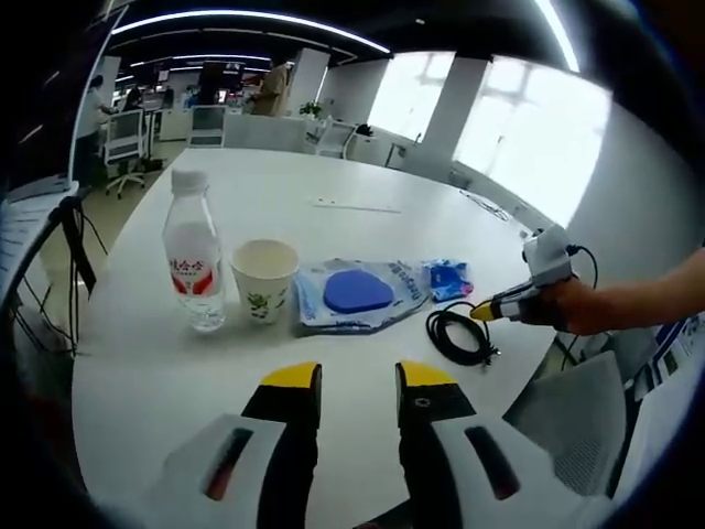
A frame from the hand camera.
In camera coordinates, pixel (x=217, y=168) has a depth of 0.61 meters.
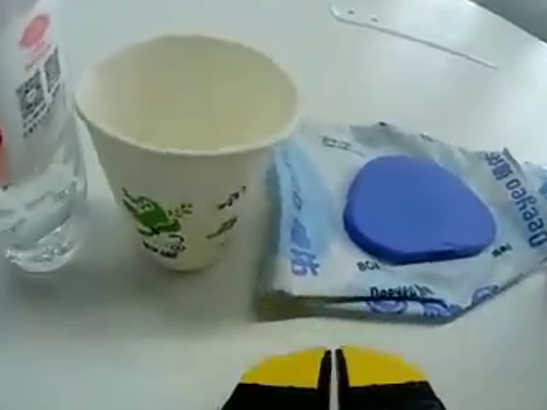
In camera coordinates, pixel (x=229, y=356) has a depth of 0.13 meters.
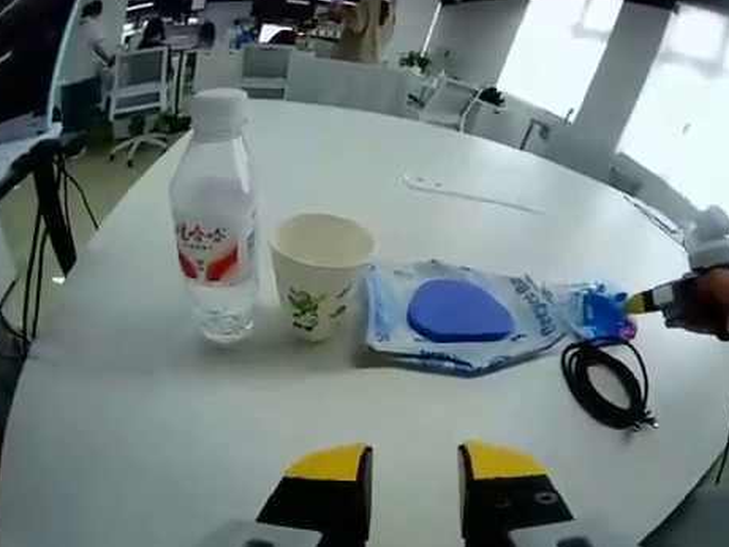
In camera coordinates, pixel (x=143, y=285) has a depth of 0.27 meters.
